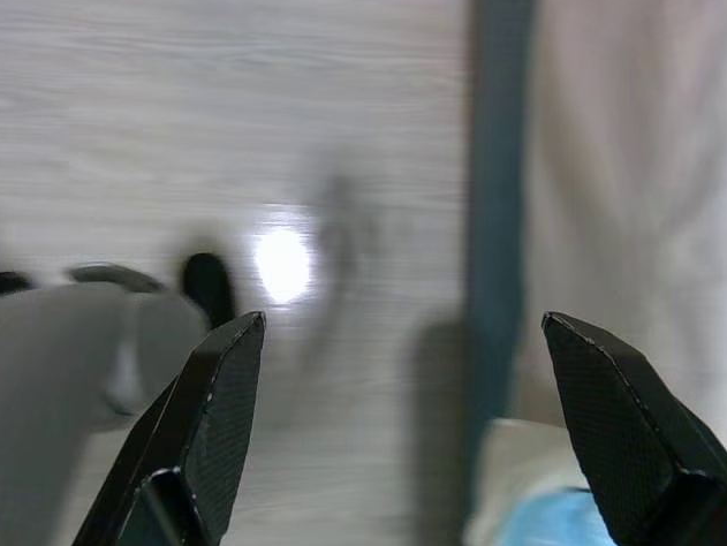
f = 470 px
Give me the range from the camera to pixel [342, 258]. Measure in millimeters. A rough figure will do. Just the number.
610

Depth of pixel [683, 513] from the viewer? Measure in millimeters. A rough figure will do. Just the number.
68

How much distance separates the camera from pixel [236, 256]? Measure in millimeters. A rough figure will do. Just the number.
587

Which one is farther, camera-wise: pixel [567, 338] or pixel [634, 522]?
pixel [567, 338]

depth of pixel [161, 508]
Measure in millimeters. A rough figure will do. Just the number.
66

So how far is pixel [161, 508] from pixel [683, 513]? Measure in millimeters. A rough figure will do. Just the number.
76

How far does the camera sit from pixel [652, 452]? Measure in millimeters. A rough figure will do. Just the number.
71

